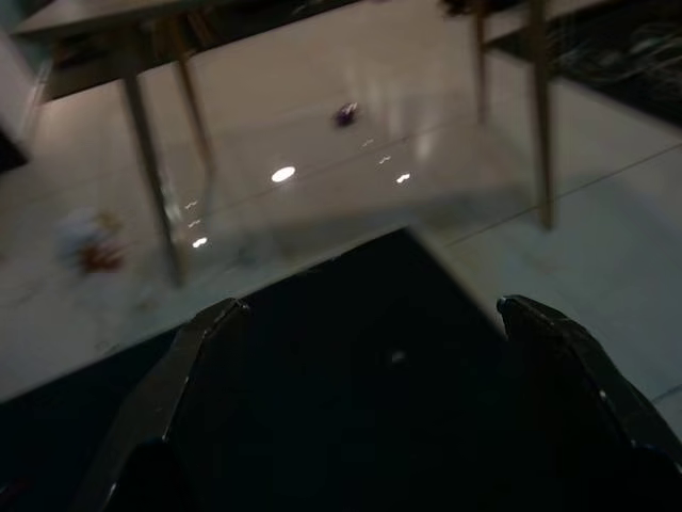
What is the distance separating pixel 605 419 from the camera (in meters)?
0.070

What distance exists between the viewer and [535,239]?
1098 millimetres

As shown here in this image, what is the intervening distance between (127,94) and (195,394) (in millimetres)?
1016

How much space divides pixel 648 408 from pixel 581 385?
0.010 m

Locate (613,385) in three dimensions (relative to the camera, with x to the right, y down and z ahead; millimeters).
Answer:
(45, 22, 72)

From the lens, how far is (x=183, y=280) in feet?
3.839

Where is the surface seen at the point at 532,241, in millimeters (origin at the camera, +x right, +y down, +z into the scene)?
(475, -31, 1097)

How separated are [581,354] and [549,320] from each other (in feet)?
0.048

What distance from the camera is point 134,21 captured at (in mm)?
803

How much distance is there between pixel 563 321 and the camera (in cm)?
9.4

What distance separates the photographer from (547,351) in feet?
0.287

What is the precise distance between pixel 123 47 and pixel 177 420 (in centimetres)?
100.1

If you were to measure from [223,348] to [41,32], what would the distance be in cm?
98.7

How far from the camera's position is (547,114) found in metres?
0.962

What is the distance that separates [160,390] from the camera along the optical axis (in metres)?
0.072

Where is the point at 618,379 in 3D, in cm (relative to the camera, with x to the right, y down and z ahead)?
(4.7, 2.2, 7.4)

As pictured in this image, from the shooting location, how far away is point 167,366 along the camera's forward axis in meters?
0.077
